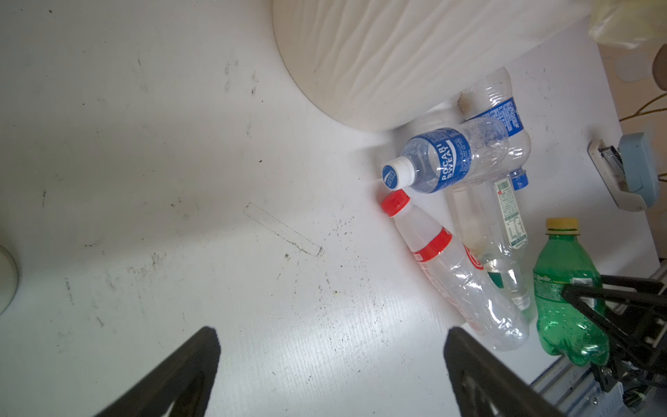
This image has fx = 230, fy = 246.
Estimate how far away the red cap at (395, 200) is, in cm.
23.8
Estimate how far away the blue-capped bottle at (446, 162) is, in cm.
23.4
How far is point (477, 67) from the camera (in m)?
0.17
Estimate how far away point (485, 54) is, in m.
0.15
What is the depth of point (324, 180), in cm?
25.3
